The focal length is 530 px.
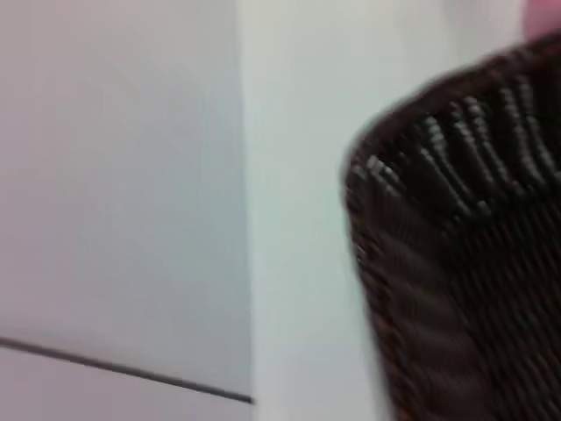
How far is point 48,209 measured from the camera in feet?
0.878

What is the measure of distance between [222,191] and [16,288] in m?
0.209

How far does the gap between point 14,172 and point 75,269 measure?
5.7cm

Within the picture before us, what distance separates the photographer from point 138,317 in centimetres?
31.4

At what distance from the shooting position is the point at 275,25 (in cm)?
47.4

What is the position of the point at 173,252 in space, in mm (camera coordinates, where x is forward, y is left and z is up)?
(359, 68, -26)

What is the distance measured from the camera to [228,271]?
419 mm

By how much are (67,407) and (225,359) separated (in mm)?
152

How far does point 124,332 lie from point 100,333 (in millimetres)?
19

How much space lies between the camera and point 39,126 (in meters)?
0.272

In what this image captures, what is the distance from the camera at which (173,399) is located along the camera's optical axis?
331mm

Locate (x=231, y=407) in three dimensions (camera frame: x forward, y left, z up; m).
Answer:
(0.381, 0.030, -0.138)

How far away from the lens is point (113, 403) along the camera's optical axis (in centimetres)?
28.4

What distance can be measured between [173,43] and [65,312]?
0.231 m

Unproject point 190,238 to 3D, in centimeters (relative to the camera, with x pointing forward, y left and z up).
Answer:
(37.9, 6.0, -1.8)

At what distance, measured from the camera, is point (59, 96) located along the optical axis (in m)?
0.289

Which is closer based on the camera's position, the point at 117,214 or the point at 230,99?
the point at 117,214

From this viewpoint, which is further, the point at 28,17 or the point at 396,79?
the point at 396,79

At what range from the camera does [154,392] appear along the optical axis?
31.7 cm

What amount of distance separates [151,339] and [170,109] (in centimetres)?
16.6

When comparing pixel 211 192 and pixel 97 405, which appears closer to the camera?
pixel 97 405
